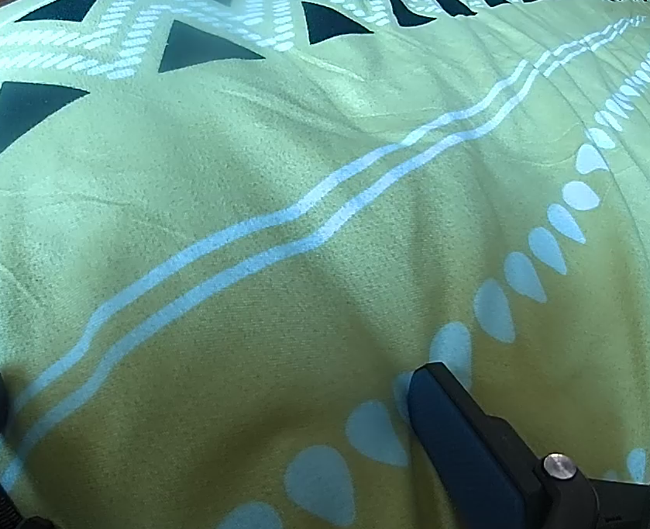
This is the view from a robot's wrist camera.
Input: How much more depth does the yellow blanket @ (290, 222) have than the spot at pixel (25, 520)? I need it in millimeters.
Output: 60
Input: Which one is more in the foreground, the spot at pixel (92, 144) or the spot at pixel (483, 141)?
Output: spot at pixel (92, 144)
Input: Compare the depth of the spot at pixel (163, 323) and the spot at pixel (470, 243); which is closer to the camera?
Output: spot at pixel (163, 323)
Input: What's the additional depth of the spot at pixel (317, 294) compared with the spot at pixel (115, 448)? I need it in millimeters.
Output: 36
Input: Kindly provide the distance between the yellow blanket @ (290, 222) and the spot at pixel (92, 144). I need it in millimeters.
Output: 66
